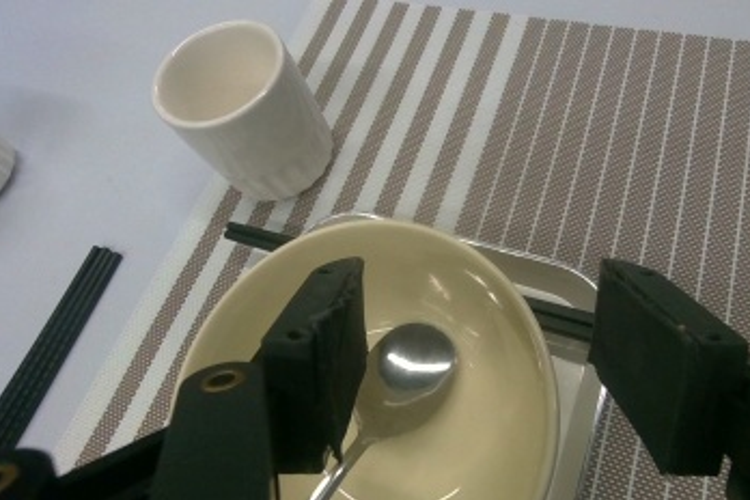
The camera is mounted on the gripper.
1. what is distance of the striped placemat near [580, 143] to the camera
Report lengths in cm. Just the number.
24.4
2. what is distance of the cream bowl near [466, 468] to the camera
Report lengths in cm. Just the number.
17.8
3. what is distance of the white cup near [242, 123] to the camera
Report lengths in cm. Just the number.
20.0
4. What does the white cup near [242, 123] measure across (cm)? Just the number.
6.0
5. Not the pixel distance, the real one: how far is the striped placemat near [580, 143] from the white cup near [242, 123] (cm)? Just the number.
16.4
